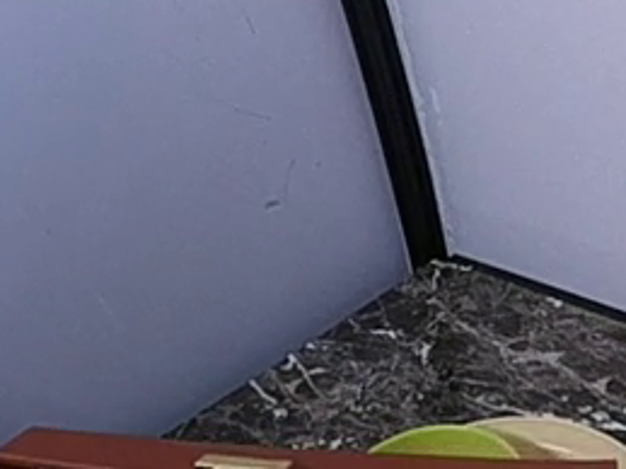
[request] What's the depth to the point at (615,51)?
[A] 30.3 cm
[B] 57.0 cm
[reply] B
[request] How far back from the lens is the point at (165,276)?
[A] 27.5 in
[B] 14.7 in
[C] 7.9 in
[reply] A
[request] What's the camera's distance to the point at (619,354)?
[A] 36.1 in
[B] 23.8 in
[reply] B
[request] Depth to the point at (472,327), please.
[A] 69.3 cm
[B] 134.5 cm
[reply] A
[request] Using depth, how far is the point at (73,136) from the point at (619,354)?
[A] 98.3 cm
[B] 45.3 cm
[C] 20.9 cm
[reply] B
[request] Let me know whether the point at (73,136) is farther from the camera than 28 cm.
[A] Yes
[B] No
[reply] A
